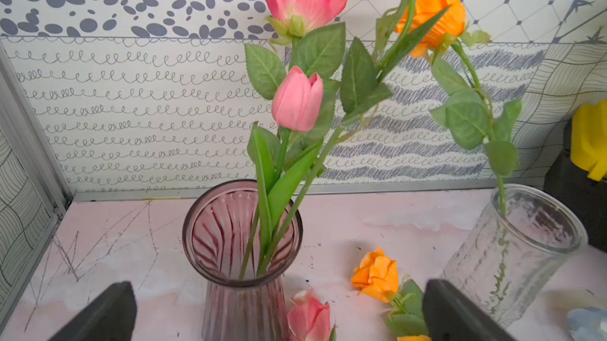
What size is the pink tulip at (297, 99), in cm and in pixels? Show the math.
Actual size ≈ 3.8 cm
Endpoints: (289, 128), (305, 76)
Size in the image = √((305 − 289)² + (128 − 76)²) = 54 px
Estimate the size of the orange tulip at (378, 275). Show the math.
Actual size ≈ 5.5 cm
Endpoints: (364, 293), (391, 260)
Size in the image = √((391 − 364)² + (293 − 260)²) = 43 px
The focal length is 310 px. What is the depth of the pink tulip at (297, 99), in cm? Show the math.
Distance from the camera = focal length × actual size ÷ size in the image = 310 × 3.8 ÷ 54 = 21.8 cm
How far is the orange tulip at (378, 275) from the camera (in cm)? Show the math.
Distance from the camera = focal length × actual size ÷ size in the image = 310 × 5.5 ÷ 43 = 39.7 cm
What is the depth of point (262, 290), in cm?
25.9
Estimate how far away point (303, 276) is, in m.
0.445
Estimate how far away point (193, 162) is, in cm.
54.9
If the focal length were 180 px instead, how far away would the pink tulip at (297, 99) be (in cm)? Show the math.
Distance from the camera = focal length × actual size ÷ size in the image = 180 × 3.8 ÷ 54 = 12.7 cm
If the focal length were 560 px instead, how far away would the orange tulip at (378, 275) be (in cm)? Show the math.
Distance from the camera = focal length × actual size ÷ size in the image = 560 × 5.5 ÷ 43 = 71.6 cm
